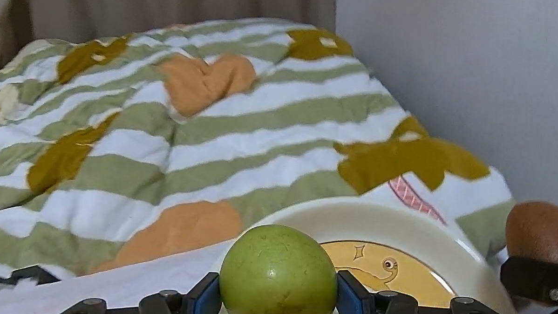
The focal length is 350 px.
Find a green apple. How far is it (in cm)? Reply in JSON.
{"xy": [278, 278], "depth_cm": 12.9}
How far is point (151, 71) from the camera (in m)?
0.72
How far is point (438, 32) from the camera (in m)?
0.71
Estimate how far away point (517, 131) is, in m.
0.58
